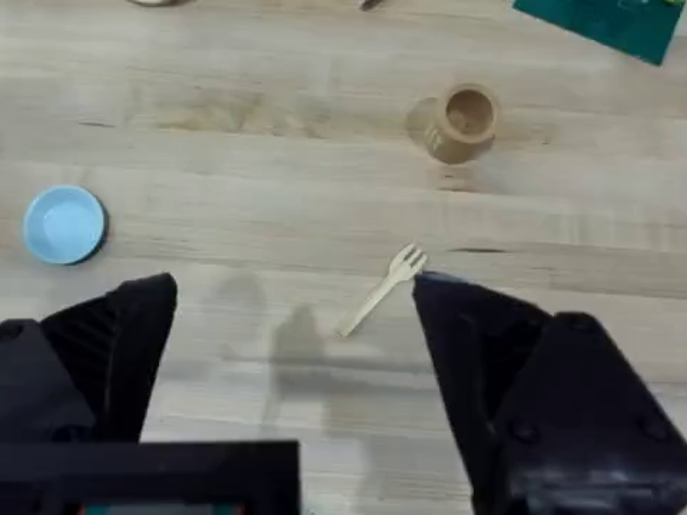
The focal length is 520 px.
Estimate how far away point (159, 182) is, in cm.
52.8
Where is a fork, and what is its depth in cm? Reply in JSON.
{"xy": [384, 288], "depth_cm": 50.2}
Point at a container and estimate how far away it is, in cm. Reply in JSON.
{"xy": [455, 122], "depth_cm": 50.5}
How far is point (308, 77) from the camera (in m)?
0.54
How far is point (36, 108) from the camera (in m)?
0.54
